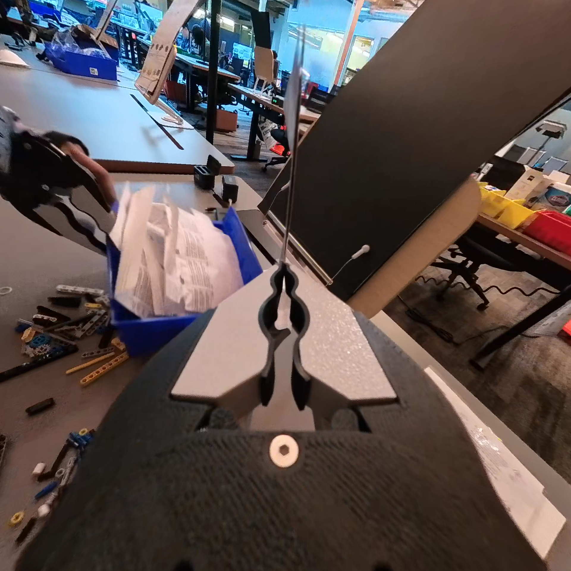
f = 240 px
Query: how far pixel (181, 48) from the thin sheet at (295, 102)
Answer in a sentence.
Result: Taking depth into account, pixel (181, 48) and the thin sheet at (295, 102) are 675cm apart.
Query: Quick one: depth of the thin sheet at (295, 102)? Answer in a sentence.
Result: Looking through the camera, the thin sheet at (295, 102) is about 11cm away.
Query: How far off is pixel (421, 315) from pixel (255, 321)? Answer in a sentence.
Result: A string stretched from pixel (255, 321) to pixel (421, 315) would measure 196cm.
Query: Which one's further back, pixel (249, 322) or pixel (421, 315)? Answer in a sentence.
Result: Given pixel (249, 322) and pixel (421, 315), the farther one from the lens is pixel (421, 315).
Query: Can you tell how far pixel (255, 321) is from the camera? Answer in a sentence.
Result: The distance between the lens and pixel (255, 321) is 9cm.
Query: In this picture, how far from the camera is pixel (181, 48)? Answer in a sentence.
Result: The distance between the lens and pixel (181, 48) is 467cm.
